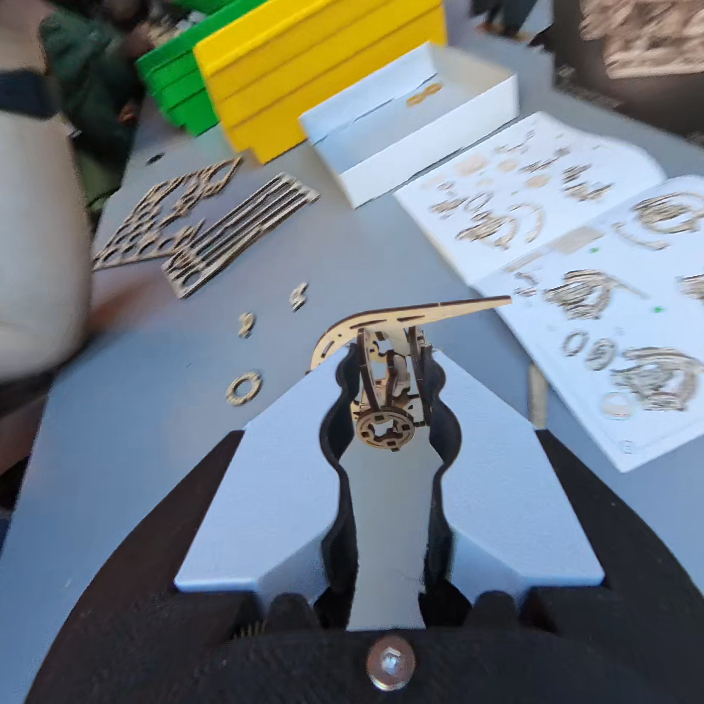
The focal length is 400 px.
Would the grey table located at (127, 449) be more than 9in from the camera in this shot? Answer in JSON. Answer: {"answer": true}
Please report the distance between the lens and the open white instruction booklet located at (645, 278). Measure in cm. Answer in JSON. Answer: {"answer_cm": 20.2}
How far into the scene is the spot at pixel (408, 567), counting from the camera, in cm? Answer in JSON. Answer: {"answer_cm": 17.3}
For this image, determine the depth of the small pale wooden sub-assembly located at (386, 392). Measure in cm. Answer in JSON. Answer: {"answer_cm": 14.7}
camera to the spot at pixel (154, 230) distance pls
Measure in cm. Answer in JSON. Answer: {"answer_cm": 55.1}
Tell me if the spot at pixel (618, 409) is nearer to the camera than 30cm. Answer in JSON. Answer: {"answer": true}
